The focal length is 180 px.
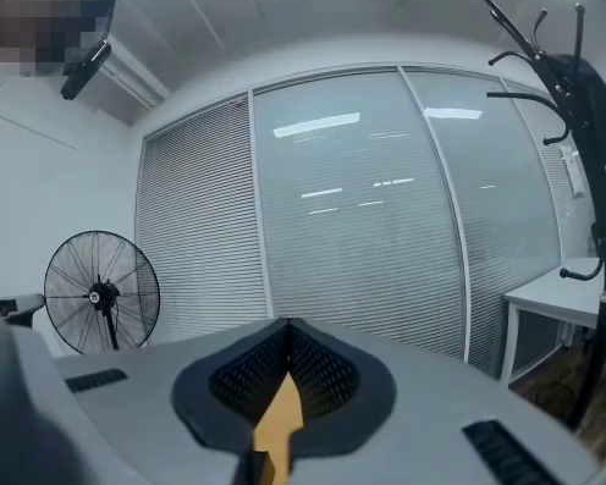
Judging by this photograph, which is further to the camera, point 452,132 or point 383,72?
point 383,72

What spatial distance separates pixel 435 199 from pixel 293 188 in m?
0.790

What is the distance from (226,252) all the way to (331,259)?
60.2 centimetres

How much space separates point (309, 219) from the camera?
38.30 inches

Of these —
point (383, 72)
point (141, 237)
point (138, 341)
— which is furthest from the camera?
point (141, 237)

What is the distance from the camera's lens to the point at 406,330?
2.878ft

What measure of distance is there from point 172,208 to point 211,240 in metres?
0.421

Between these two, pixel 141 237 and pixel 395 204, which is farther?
pixel 141 237

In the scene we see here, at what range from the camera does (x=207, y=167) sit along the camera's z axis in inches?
42.55

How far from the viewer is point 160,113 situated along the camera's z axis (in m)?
1.175

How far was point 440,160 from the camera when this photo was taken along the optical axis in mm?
876

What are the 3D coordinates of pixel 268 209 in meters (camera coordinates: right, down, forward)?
(-0.194, -0.184, 1.005)

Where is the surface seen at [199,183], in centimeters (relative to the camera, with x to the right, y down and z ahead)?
(-68.3, -38.6, 108.2)

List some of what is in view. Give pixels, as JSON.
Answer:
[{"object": "fan", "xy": [102, 290]}, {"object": "coat rack", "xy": [587, 167]}]

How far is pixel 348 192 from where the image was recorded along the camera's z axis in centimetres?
95.1

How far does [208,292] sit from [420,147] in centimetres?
153.8

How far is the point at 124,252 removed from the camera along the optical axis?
82.4 centimetres

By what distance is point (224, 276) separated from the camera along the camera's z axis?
102.5cm
